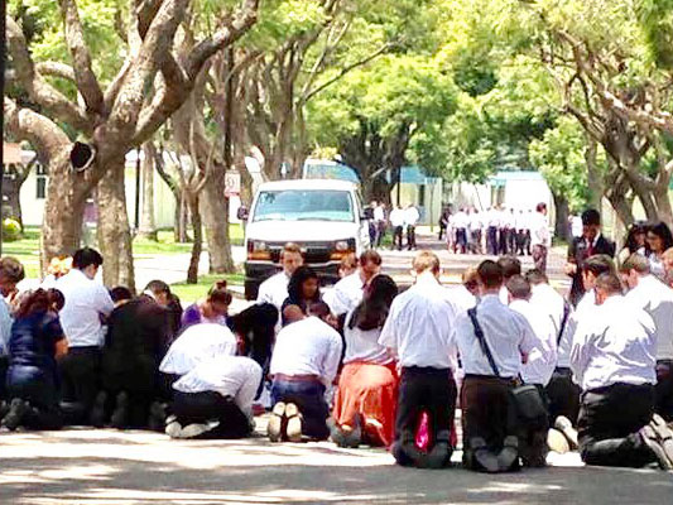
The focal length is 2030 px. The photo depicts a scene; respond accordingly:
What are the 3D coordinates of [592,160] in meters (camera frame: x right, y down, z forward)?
(7.30, -2.61, 57.80)

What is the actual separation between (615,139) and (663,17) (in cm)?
2592

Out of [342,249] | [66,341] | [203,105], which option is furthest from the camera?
[203,105]

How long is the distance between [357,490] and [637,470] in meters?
2.62

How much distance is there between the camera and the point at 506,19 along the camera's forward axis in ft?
133

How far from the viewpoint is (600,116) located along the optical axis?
165 feet

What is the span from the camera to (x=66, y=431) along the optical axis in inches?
708

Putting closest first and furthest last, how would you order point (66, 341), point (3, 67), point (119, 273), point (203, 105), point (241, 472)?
point (241, 472) → point (66, 341) → point (3, 67) → point (119, 273) → point (203, 105)

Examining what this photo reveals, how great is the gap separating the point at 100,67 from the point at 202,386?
31.7 metres

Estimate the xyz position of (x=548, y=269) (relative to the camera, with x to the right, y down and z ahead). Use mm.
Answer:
(5839, 469, 55877)

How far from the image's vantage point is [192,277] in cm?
4150

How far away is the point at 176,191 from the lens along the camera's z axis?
243 ft

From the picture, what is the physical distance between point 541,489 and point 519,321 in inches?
66.0

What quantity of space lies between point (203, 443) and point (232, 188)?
2703 cm

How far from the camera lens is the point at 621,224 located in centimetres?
5317

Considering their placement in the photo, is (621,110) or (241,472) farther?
(621,110)

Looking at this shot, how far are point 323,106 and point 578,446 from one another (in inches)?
2287

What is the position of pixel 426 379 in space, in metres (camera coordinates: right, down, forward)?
(0.70, 0.99, 15.85)

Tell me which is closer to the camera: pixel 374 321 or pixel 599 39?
pixel 374 321

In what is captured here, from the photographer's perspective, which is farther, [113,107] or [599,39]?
[599,39]

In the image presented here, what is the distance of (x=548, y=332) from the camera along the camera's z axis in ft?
55.7

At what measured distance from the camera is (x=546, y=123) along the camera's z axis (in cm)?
7511

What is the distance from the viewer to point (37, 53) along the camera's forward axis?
148ft
